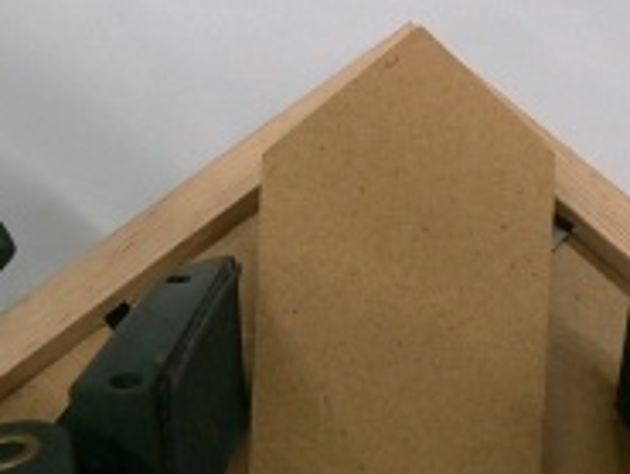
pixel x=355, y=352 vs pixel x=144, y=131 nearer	Pixel x=355, y=352.
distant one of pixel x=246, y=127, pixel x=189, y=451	Pixel x=246, y=127.
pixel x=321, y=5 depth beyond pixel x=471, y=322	88 millimeters.
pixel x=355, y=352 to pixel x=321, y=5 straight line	111 millimeters.
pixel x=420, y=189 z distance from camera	94 millimeters.
